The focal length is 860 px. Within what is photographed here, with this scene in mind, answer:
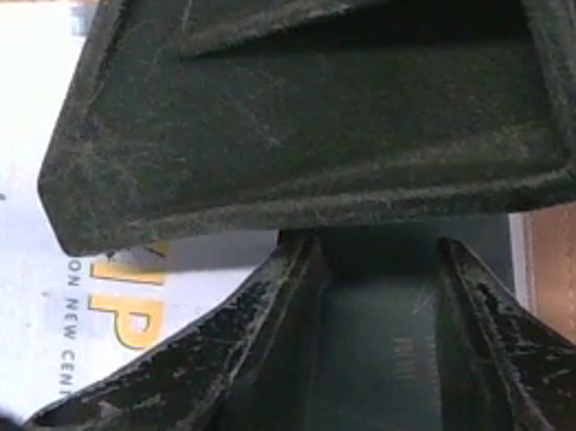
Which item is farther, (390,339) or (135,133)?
(390,339)

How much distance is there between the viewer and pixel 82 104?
0.406 ft

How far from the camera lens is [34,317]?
0.489 feet

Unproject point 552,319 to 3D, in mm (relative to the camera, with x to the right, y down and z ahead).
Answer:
(52, 20, 165)

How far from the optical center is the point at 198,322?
10.9 cm

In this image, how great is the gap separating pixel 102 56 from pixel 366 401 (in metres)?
0.083

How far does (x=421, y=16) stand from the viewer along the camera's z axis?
0.096 metres

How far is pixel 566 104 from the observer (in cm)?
7.7

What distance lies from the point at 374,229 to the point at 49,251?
5.7 centimetres

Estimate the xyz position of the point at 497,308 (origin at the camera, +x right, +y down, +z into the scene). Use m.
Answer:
(0.027, 0.012, 0.109)

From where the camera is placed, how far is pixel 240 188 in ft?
0.383

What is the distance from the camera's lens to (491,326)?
4.02 inches

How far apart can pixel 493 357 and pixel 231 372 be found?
0.028 metres

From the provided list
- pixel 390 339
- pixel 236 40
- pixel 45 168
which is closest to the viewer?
pixel 236 40

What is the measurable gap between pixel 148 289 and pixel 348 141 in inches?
2.19

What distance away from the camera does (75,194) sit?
130 mm

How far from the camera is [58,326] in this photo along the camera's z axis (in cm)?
14.9

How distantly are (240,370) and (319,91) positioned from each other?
0.036 metres

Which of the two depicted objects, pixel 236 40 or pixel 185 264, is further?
pixel 185 264

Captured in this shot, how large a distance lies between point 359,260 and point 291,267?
0.032 meters

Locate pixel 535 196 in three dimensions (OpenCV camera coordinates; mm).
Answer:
(25, -2, 86)

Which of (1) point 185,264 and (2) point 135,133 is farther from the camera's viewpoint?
(1) point 185,264

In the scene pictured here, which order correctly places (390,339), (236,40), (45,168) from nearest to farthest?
(236,40)
(45,168)
(390,339)
